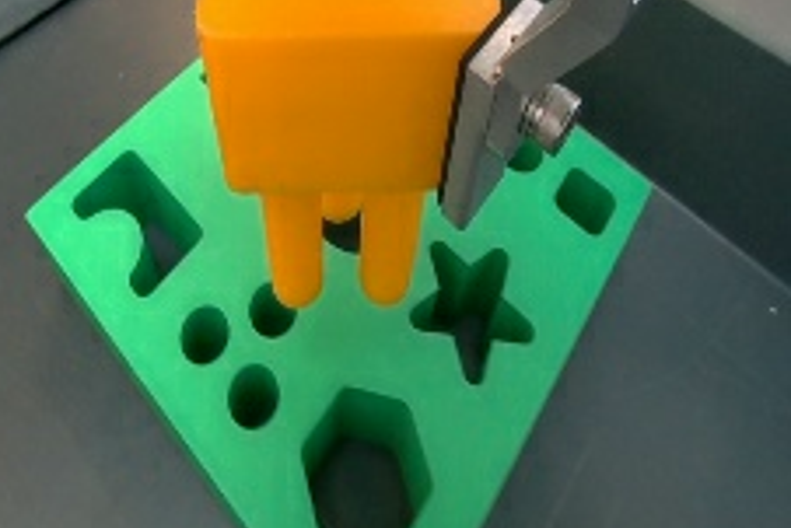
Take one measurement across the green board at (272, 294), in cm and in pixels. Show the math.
Real size ≈ 23.8 cm
Edges: (60, 185), (530, 426)
Size in pixels = √((530 - 60)² + (426 - 185)²) = 528 px
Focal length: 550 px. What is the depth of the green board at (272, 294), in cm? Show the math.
Distance = focal length × real size / size in pixels = 550 × 23.8 / 528 = 24.8 cm
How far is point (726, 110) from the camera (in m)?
0.303
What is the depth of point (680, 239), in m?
0.330
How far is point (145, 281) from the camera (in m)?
0.269
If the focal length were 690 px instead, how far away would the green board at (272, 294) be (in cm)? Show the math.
Distance = focal length × real size / size in pixels = 690 × 23.8 / 528 = 31.1 cm
